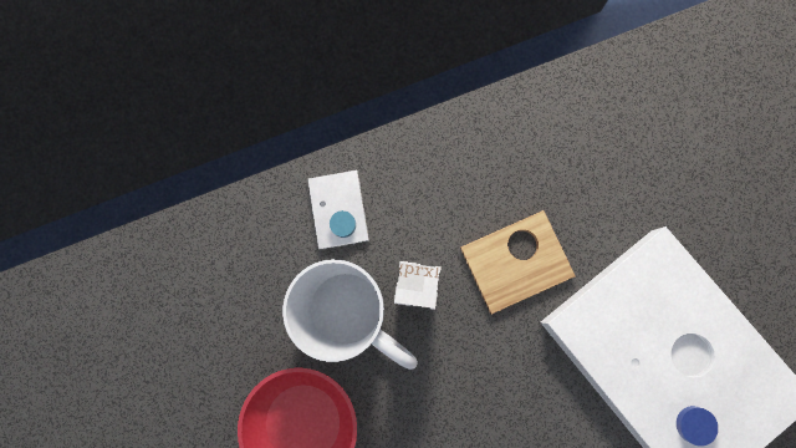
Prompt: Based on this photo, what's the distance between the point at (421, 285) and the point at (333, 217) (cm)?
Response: 12 cm

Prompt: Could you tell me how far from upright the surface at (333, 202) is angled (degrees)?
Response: 90 degrees

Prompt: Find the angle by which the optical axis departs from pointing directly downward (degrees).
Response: 8 degrees

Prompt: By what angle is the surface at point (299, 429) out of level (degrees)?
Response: 0 degrees

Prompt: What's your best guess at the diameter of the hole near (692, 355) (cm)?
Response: 4 cm

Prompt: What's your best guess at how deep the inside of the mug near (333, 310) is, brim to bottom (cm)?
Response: 8 cm

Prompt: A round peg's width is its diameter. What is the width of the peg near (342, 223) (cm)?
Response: 2 cm

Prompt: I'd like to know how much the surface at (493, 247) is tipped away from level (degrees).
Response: 0 degrees

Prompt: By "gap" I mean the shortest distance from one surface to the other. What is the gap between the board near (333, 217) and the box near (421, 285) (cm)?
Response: 4 cm

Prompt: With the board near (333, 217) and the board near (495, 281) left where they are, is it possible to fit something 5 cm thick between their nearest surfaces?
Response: yes

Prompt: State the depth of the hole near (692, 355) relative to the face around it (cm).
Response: 1 cm

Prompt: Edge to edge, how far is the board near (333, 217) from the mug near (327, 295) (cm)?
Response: 2 cm

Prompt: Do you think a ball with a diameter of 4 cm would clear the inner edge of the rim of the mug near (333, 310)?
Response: yes

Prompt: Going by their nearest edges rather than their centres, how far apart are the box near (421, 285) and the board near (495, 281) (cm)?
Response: 3 cm

